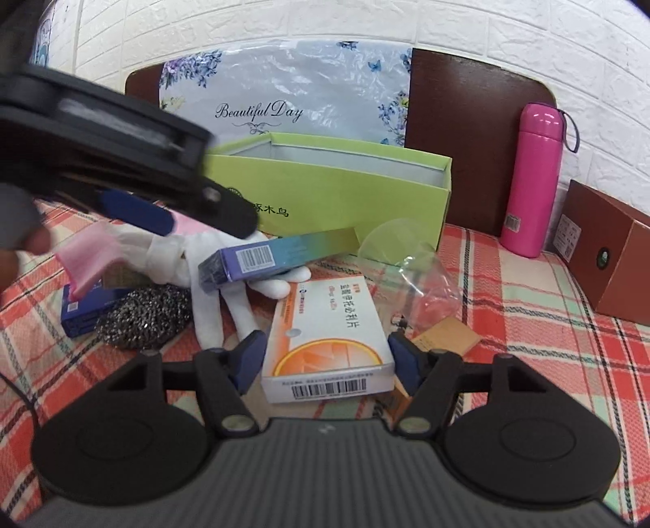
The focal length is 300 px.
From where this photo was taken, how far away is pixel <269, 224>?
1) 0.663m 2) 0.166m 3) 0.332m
3
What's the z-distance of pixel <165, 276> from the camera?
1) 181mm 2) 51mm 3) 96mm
1
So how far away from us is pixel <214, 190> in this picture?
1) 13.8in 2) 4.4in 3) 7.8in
2
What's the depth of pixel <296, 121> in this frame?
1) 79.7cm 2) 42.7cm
2
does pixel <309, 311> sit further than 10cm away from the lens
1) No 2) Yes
2
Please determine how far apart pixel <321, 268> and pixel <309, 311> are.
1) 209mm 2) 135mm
2
